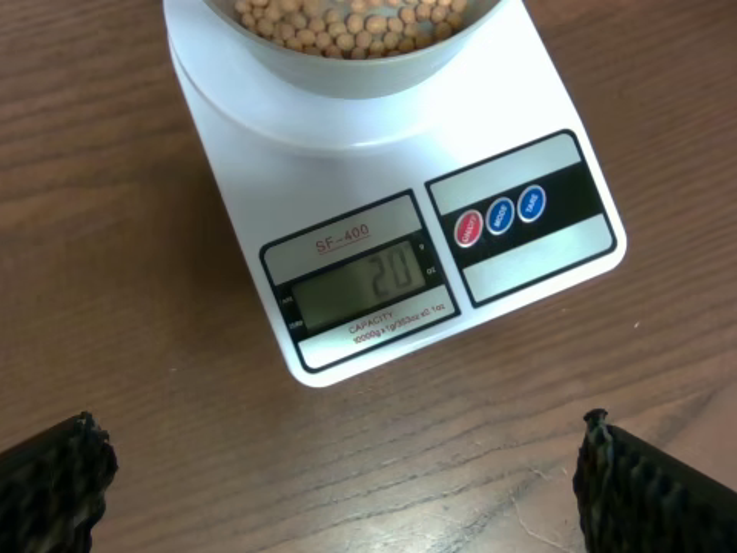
Any idea how wide the display is?
1) 3.6 cm 2) 2.0 cm 3) 6.5 cm 4) 11.6 cm
-> 2) 2.0 cm
Report the longest visible dimension of the display.
1) 2.6 cm 2) 5.1 cm 3) 9.9 cm
-> 2) 5.1 cm
need distance the scale at (421, 206) to the display at (380, 277)
1) 4.9 cm 2) 3.4 cm
-> 2) 3.4 cm
Checking: how far is the scale from my camera right now?
1) 20.5 cm 2) 12.4 cm
-> 1) 20.5 cm
